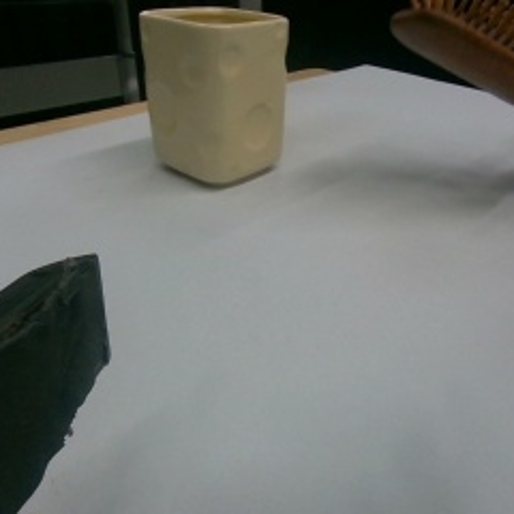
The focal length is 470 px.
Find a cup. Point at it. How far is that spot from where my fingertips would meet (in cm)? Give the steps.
Where the fingertips would meet: at (330, 288), depth ≈ 11.4 cm
Cup: at (215, 91), depth ≈ 29.8 cm
Ahead = object depth - fingertip depth = 29.8 - 11.4 = 18.4 cm
Right of the fingertips ≈ -5.8 cm
Down from the fingertips ≈ -11.4 cm
Straight-line distance = √(ahead² + right² + down²) = √(18.4² + (-5.8)² + (-11.4)²) = 22.4 cm
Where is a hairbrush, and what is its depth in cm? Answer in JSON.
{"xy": [495, 54], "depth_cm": 28.7}
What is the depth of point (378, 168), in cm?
39.2
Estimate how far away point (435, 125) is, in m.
0.502
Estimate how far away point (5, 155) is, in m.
0.373
